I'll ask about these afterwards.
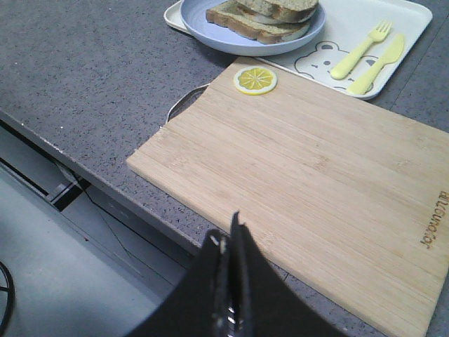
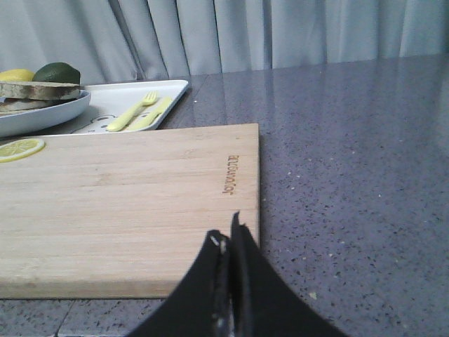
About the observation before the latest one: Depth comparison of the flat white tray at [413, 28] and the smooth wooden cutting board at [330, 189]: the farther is the flat white tray.
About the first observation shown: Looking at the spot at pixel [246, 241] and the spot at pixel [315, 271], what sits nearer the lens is the spot at pixel [246, 241].
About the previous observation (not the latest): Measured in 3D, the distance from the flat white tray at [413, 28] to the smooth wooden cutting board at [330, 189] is 35.5 cm.
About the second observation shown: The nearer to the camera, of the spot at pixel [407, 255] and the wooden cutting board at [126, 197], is the spot at pixel [407, 255].
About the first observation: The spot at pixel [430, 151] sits 38.2 cm from the camera.
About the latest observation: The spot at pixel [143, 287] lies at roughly 20.4 cm from the camera.
